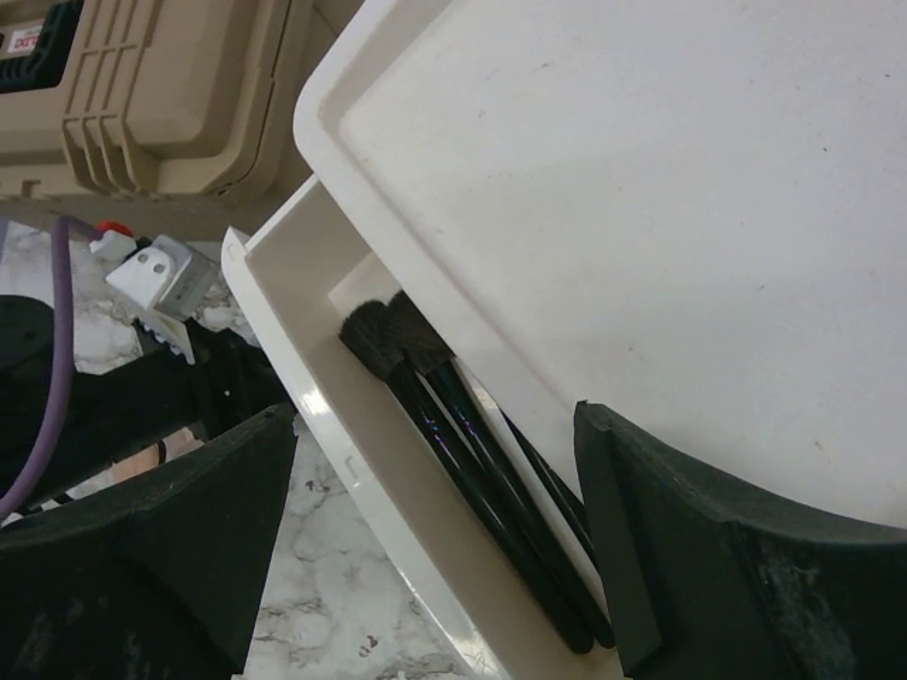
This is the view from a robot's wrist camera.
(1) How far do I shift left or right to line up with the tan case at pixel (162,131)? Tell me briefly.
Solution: Close to 6.6 in left.
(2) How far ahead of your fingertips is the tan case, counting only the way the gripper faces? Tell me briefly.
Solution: About 8.9 in.
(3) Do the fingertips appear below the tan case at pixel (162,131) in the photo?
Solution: Yes.
